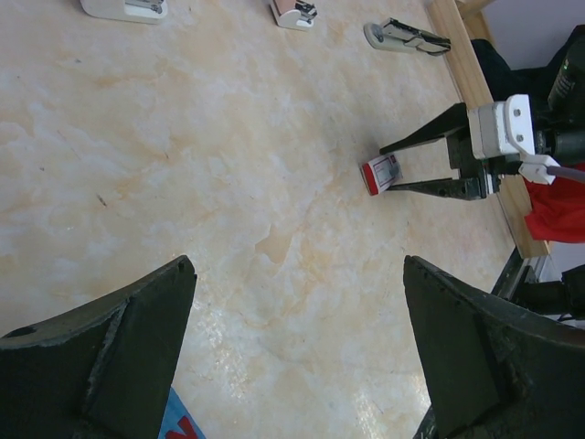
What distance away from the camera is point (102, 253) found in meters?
0.21

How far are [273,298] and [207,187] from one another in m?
0.10

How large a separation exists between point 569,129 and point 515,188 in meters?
0.44

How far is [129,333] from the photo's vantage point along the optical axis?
0.09 metres

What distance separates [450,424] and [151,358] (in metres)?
0.09

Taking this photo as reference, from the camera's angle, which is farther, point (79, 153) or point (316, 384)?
point (316, 384)

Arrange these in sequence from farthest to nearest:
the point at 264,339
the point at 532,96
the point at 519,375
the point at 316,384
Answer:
the point at 532,96, the point at 316,384, the point at 264,339, the point at 519,375

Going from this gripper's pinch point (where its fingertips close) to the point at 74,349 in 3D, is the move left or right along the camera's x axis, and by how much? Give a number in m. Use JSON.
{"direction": "left", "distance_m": 0.046}

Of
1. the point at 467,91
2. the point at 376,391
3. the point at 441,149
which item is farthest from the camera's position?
the point at 467,91

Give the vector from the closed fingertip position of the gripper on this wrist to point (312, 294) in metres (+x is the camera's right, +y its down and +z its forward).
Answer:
(0.012, 0.046, 0.164)

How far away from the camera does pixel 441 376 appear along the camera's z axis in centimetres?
10.8

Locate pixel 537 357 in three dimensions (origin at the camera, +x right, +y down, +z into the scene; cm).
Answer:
(4.4, 2.5, 6.4)

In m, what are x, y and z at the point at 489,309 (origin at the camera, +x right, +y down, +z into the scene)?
(0.048, 0.022, 0.088)

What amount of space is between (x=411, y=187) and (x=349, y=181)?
0.237 ft

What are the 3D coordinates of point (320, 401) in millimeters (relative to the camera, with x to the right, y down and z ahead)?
(19, 149, 291)

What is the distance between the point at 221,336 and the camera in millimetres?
246

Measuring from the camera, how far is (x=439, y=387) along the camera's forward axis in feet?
0.36

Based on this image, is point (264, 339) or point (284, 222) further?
point (284, 222)

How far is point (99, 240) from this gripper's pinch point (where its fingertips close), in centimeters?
13.1

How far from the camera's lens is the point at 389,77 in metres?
0.53

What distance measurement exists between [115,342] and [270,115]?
277 millimetres

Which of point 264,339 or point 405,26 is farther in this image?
point 405,26

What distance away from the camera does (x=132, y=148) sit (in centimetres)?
23.4

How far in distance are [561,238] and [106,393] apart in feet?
2.65

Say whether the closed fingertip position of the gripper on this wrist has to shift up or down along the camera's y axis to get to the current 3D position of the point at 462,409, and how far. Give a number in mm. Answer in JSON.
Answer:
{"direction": "down", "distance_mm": 32}

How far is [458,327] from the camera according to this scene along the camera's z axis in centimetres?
9.7

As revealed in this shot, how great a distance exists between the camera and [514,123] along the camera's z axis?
0.27 meters
